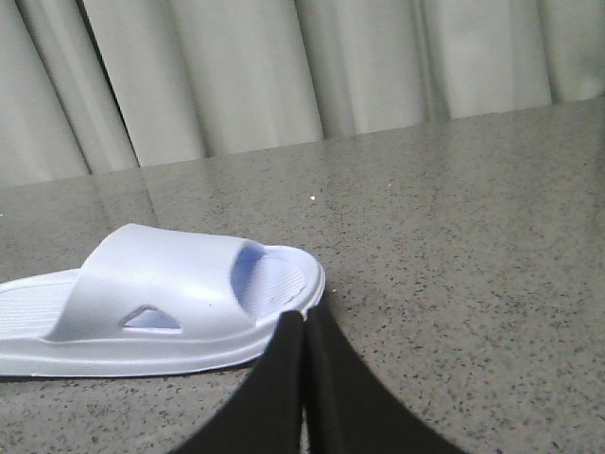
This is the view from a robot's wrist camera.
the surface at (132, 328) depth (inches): 9.6
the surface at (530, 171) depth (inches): 16.1
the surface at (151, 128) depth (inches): 24.9
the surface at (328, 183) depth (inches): 18.5
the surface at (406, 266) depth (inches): 11.9
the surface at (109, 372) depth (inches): 9.8
